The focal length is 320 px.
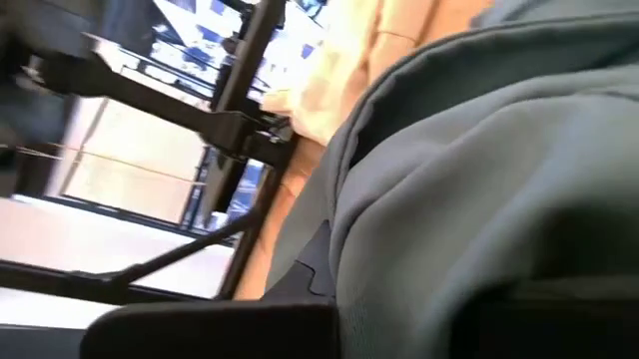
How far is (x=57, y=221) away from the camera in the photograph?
2.671 metres

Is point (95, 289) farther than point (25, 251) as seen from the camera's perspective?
No

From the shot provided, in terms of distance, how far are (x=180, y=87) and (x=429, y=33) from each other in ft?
9.994

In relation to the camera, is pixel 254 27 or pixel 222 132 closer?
pixel 222 132

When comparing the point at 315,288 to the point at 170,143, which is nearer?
the point at 315,288

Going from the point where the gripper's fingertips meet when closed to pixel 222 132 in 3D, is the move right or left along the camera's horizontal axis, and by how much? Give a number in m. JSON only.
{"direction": "left", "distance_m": 0.199}

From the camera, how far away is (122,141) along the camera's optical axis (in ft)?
8.935

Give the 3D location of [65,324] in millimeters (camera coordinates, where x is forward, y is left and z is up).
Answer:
(2485, 2014, -1119)

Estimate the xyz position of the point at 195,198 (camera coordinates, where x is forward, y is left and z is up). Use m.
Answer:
(2.985, 1.198, -0.169)

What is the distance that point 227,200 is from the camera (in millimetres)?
1055

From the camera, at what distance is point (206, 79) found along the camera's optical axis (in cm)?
296.6

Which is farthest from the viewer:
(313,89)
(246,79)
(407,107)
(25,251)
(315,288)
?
(25,251)

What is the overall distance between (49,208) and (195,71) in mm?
1680

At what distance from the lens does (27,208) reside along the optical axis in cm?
260.1

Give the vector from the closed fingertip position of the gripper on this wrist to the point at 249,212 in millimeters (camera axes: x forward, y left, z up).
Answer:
(566, 168, -49)

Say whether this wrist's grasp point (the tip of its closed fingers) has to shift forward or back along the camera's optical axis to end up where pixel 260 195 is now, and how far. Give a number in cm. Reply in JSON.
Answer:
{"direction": "forward", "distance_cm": 57.1}

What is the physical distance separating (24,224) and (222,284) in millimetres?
2880

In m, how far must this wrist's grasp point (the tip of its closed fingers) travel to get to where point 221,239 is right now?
0.609

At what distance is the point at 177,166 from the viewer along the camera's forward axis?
287.5 centimetres

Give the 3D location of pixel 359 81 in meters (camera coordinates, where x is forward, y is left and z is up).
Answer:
(0.380, -0.042, 0.117)

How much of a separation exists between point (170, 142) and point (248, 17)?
81.83 inches

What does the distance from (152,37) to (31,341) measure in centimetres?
249.7

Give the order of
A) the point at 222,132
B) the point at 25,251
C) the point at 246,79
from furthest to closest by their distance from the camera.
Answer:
the point at 25,251
the point at 246,79
the point at 222,132

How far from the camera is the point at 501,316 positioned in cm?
3.5

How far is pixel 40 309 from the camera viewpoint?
8.010 feet

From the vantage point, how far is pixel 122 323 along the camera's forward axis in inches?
1.34

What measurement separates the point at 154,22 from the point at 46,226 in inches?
76.37
